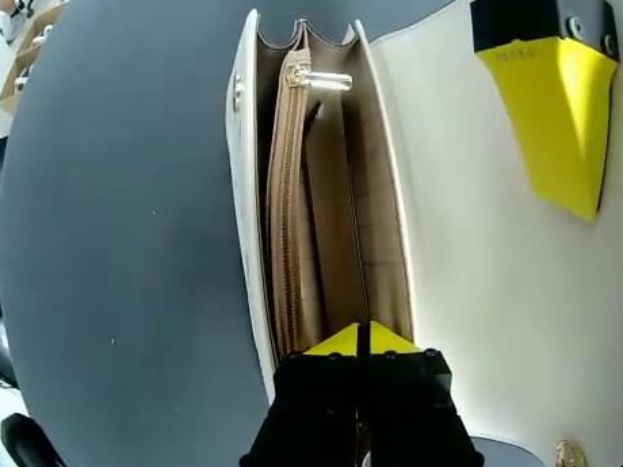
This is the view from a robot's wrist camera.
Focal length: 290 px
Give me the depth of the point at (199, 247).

19.1 cm.

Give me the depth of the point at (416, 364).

7.6 cm.

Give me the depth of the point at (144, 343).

17.3 cm.

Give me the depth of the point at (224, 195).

19.8 cm.

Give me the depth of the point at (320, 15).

23.3 cm.

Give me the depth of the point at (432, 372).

7.1 cm.

